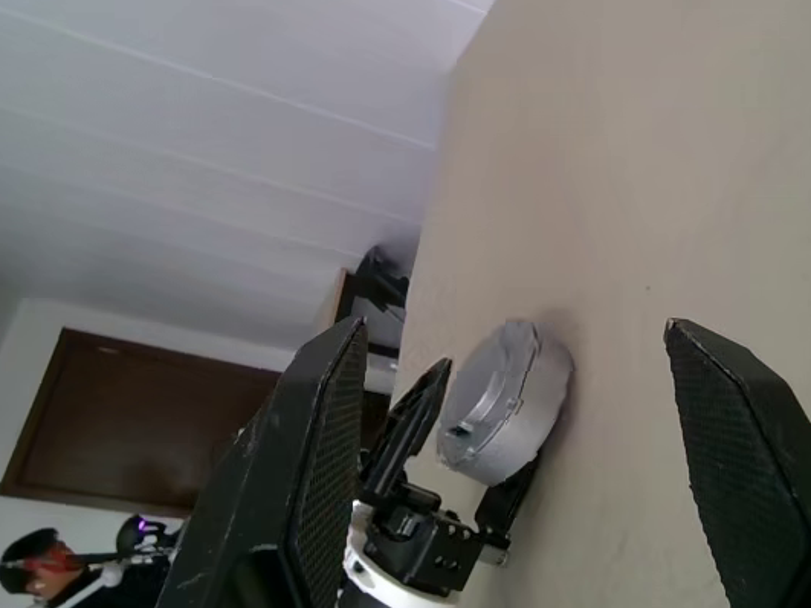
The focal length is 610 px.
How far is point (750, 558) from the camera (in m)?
0.074
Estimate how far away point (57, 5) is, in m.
0.827
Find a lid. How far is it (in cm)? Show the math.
Pixel: (484, 387)
Edges: (440, 454), (534, 326)
Size in pixels = sqrt((534 - 440)^2 + (454 - 326)^2) = 159 px
Actual size ≈ 8.4 cm
Depth = focal length * actual size / size in pixels = 610 * 8.4 / 159 = 32.2 cm
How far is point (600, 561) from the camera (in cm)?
24.4
